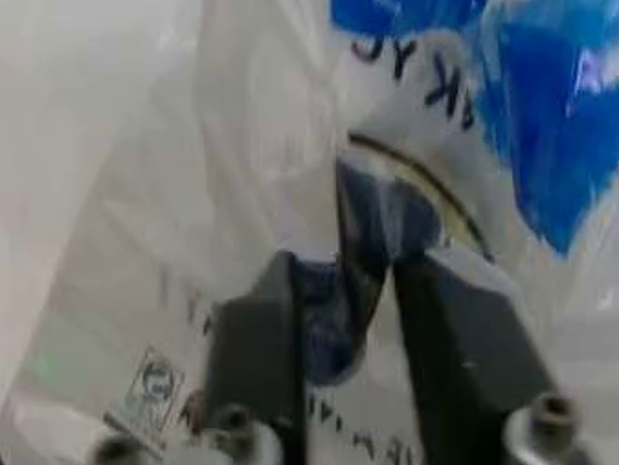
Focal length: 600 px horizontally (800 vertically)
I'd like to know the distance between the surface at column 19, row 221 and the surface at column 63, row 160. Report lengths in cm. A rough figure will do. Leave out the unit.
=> 9
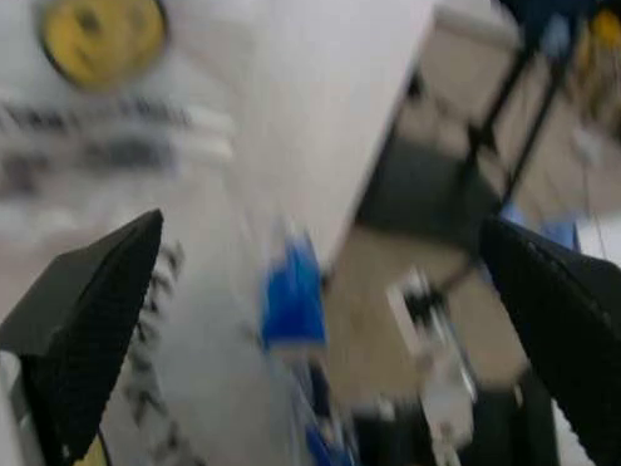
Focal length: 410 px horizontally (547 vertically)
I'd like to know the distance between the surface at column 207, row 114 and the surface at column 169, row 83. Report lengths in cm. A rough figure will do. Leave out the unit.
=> 5
